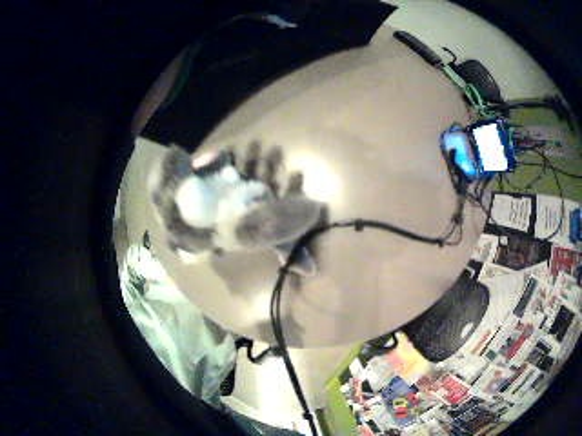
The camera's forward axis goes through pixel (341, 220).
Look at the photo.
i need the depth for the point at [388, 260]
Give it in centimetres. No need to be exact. Around 22 cm.
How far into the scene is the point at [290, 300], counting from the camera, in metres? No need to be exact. Around 0.19 m.
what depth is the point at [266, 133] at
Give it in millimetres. Around 150 mm.
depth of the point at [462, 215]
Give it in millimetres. Around 270 mm.
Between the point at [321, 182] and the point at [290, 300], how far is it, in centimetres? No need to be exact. Around 17 cm.
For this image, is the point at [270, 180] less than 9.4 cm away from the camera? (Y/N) N.
